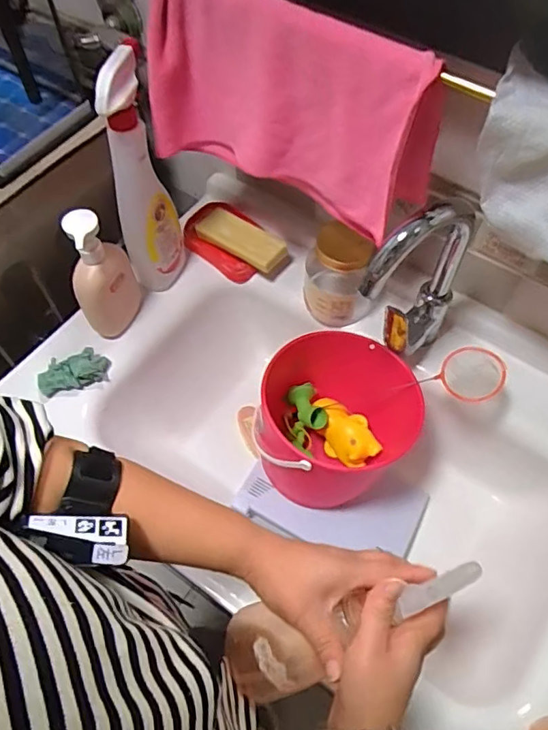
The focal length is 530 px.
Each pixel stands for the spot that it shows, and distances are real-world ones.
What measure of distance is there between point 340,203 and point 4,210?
0.428 meters

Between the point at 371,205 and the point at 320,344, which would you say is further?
the point at 320,344

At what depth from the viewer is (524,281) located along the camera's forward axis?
2.233ft

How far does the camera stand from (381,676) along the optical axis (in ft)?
1.112

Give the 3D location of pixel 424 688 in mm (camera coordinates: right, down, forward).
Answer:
(151, 324, 512)

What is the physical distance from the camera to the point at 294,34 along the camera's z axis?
1.611ft

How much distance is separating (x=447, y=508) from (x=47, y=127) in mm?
746

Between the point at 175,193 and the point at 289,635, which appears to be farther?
the point at 175,193

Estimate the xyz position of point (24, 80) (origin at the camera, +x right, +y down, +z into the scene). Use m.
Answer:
(-0.350, -0.397, 0.786)

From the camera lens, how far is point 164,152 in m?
0.644

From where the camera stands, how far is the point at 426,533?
0.747 metres

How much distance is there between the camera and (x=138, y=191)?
688 mm

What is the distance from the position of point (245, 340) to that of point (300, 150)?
296 mm

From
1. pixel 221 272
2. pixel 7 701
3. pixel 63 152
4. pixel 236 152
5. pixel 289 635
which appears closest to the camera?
pixel 7 701

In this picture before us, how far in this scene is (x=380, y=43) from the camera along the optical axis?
453 mm

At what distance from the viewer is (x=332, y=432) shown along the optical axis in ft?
2.361

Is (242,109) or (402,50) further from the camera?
(242,109)

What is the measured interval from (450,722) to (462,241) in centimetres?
47.7

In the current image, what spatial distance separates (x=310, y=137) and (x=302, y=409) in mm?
329

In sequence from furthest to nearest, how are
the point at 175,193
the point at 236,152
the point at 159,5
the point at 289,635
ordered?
1. the point at 175,193
2. the point at 236,152
3. the point at 159,5
4. the point at 289,635

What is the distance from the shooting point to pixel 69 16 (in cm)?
79.6

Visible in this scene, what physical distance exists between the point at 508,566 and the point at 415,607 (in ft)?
1.139

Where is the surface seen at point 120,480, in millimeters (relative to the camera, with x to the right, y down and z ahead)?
(-116, 88, 402)
